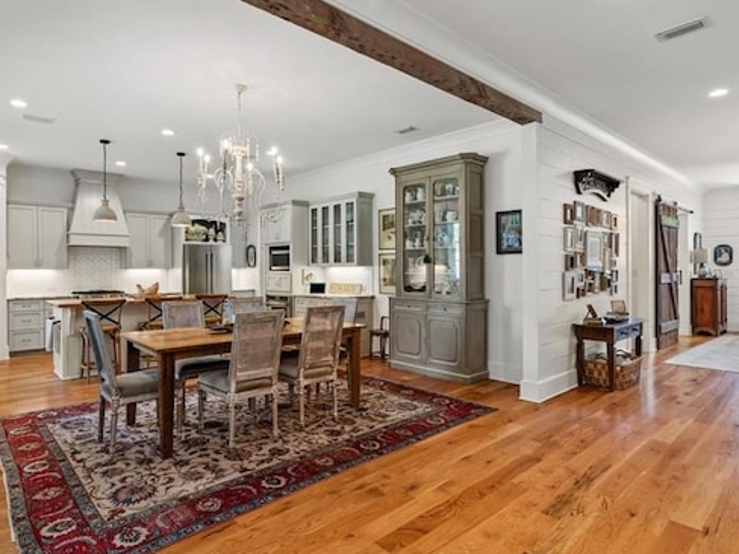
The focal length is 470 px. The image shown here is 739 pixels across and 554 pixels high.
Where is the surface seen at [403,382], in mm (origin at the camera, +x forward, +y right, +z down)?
(5219, 351, 1143)

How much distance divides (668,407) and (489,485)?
255 cm

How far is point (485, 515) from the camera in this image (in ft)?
8.32

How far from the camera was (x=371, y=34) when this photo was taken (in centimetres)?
283

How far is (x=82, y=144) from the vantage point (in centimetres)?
567

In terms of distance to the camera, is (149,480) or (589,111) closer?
(149,480)

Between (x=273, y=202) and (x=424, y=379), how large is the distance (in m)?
4.19

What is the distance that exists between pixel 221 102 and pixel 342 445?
125 inches

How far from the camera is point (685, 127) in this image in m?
5.61

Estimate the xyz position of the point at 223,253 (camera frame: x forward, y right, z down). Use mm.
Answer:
(8521, -2729, -439)

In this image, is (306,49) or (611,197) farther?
(611,197)

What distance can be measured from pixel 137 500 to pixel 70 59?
10.2 feet

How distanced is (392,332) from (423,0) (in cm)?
393

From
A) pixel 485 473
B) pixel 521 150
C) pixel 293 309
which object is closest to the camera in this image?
pixel 485 473

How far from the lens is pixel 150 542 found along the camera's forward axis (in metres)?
2.14

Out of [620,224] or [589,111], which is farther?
[620,224]

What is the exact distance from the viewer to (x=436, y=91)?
166 inches

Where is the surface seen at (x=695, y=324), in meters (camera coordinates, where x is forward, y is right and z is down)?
(9.02, 5.81, 0.84)

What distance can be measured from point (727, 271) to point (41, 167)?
1247 cm

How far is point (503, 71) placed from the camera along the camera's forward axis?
387 cm

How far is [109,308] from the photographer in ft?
17.2

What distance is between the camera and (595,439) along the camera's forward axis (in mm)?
3668

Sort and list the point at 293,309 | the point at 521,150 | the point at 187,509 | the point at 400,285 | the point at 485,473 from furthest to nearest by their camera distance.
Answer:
the point at 293,309, the point at 400,285, the point at 521,150, the point at 485,473, the point at 187,509
